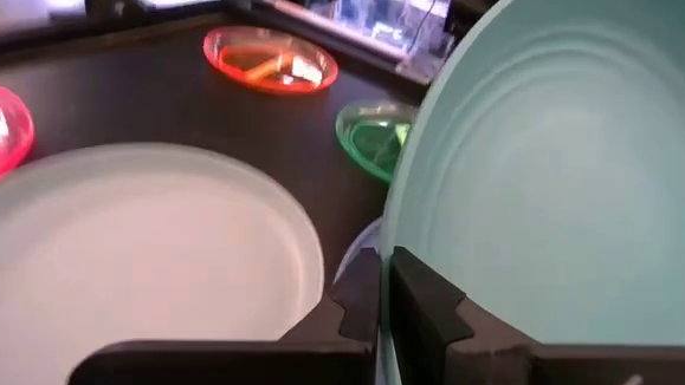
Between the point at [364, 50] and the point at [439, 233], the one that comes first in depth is the point at [439, 233].
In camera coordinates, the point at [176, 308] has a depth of 20.0 centimeters.
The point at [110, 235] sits 22.5 centimeters from the camera.
